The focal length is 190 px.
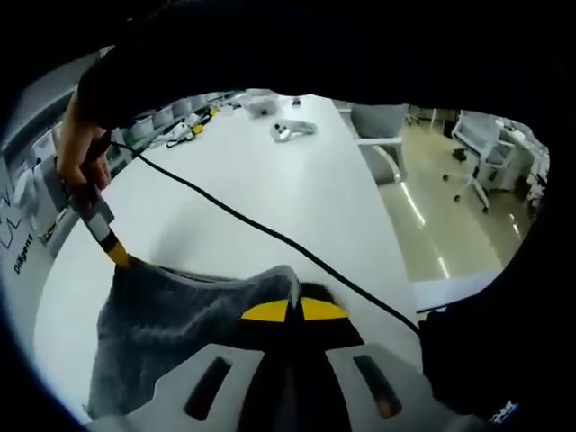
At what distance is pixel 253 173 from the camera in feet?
1.263

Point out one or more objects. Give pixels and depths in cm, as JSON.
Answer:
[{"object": "white table", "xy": [270, 180], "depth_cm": 35.3}]

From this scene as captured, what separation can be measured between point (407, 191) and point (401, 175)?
1.024 metres

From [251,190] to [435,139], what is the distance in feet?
11.214

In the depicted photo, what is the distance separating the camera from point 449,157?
1.906 m

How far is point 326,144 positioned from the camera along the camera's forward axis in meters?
0.442

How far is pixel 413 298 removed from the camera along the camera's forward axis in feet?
0.504

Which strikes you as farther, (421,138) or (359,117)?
(421,138)

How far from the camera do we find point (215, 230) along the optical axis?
10.78 inches

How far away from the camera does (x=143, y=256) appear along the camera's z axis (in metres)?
0.255

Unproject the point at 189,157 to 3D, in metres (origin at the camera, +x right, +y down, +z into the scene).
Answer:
(-0.339, -0.191, 0.551)

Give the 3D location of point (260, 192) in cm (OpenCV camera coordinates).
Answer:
(-5.3, -4.0, 32.9)

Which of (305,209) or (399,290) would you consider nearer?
(399,290)

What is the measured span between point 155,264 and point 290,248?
0.217 meters

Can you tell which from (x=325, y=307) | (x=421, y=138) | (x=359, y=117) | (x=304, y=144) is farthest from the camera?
(x=421, y=138)

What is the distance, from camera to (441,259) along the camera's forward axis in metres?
0.999

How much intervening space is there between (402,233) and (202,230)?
1353mm

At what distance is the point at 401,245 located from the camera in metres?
1.157
